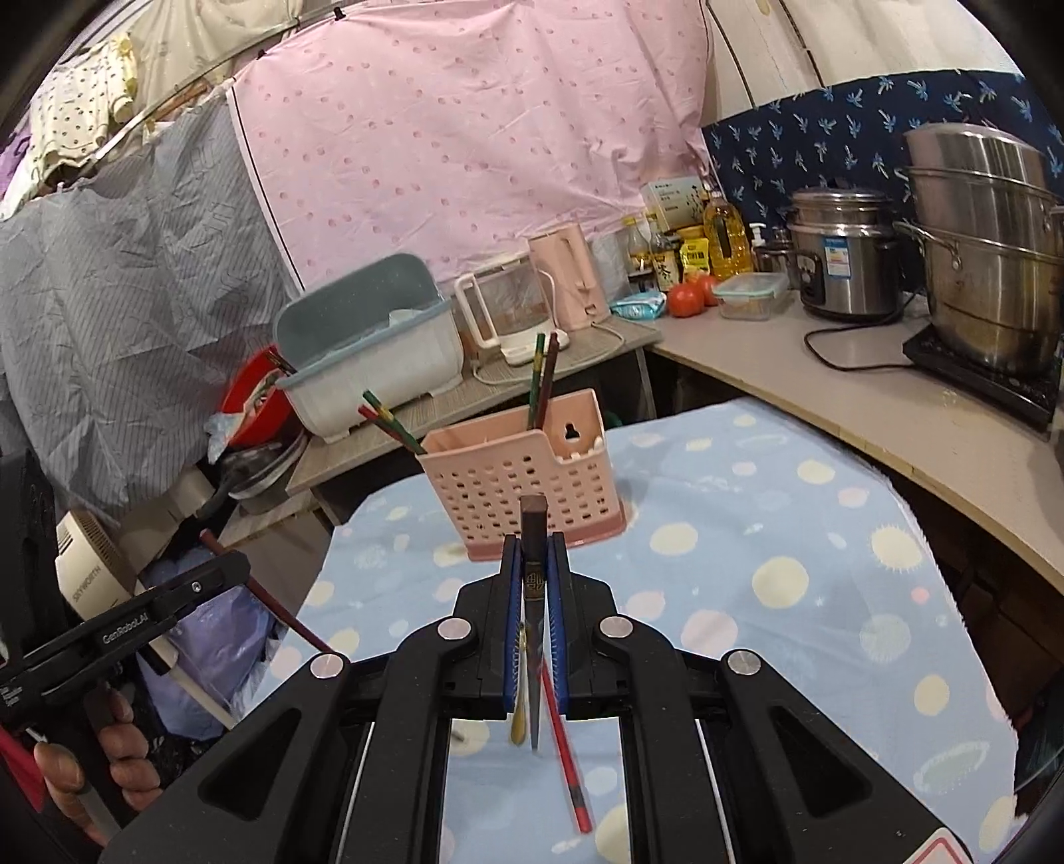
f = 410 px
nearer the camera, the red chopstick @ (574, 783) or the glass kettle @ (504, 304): The red chopstick
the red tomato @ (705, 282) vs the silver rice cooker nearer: The silver rice cooker
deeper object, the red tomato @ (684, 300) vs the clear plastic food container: The red tomato
